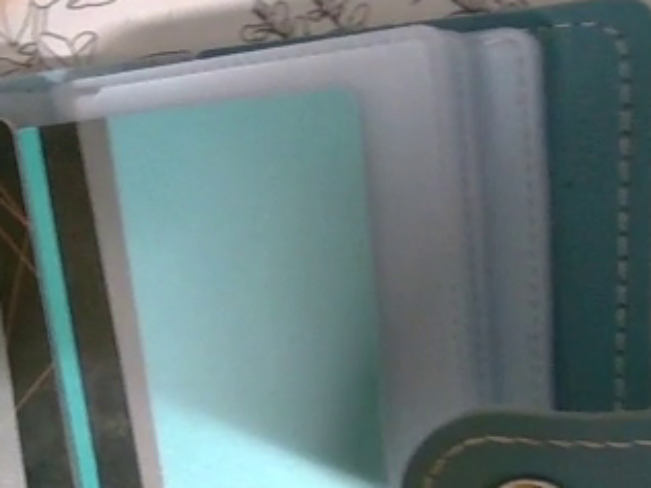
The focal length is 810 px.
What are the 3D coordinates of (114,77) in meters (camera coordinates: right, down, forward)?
(-0.029, -0.023, 0.110)

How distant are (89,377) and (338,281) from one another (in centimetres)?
4.5

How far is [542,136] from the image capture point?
0.101 meters

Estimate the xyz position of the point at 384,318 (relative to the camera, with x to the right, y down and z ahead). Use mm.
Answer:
(7, 9, 103)

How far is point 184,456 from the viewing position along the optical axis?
118mm

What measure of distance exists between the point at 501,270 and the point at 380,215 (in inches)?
0.65

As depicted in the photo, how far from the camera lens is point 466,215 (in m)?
0.099

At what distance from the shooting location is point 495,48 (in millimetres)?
100

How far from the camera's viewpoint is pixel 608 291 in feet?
0.339

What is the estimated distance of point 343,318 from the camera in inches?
4.13

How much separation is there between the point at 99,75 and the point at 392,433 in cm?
6.7

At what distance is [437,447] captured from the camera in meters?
0.084

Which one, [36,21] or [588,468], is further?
[36,21]

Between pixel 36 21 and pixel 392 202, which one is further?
pixel 36 21

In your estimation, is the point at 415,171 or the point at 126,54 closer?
the point at 415,171

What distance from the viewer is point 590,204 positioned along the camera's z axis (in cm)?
10.3

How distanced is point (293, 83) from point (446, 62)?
18mm

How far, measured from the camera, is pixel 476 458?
0.084 meters

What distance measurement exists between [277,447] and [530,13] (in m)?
0.066

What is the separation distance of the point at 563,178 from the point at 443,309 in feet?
0.071

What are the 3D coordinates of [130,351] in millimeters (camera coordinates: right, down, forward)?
(-29, 16, 117)
